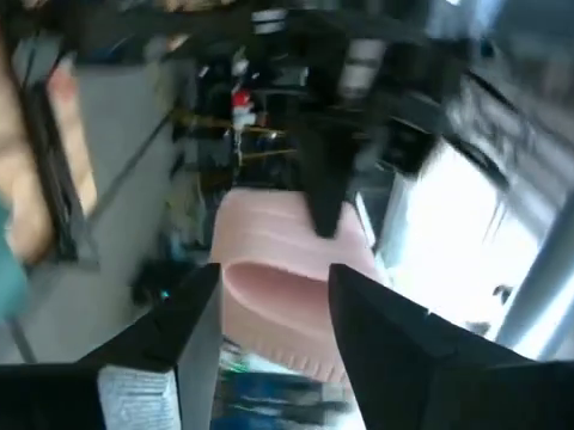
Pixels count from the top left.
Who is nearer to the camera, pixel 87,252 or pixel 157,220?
Pixel 87,252 is nearer.
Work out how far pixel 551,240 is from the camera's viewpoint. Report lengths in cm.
That's 215.8 centimeters.
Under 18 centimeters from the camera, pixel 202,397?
yes
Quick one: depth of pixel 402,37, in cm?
Roughly 22.2 centimeters.
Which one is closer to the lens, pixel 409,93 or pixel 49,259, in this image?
Looks like pixel 409,93.
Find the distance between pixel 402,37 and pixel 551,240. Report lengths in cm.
I'd say 234.9 centimeters.
